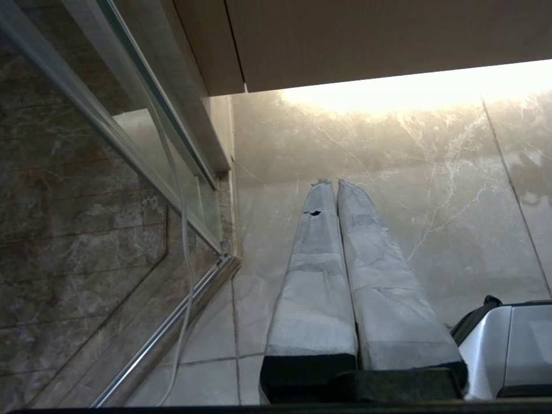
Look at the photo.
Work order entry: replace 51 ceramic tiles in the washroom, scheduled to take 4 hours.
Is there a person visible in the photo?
No, there is no person visible in the photo.
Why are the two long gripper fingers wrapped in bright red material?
The material covering the two gripper fingers is whitish-grey, not bright red.
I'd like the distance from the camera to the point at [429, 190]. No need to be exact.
I'd say 74 centimetres.
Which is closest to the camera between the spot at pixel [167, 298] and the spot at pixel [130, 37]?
I'd say the spot at pixel [130, 37].
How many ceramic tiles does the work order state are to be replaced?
51 ceramic tiles
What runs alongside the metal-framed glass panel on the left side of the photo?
A thin, pale cable or hose runs next to the metal-framed glass panel.
